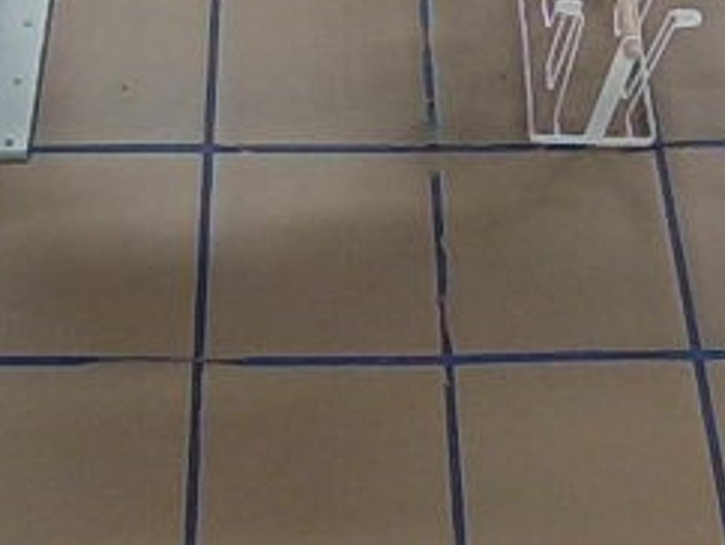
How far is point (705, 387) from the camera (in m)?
1.04
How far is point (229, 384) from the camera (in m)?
1.05
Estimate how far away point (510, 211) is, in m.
1.14
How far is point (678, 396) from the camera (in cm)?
103.9
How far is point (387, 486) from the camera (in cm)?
100.2
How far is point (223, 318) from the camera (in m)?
1.08
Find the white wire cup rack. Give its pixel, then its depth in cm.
(597, 31), 123.4 cm
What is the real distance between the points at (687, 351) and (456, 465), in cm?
25.3
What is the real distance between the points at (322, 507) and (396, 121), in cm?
42.2
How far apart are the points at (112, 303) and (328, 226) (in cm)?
23.1
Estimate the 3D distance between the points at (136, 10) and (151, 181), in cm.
23.1
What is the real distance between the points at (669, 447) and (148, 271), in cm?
52.6
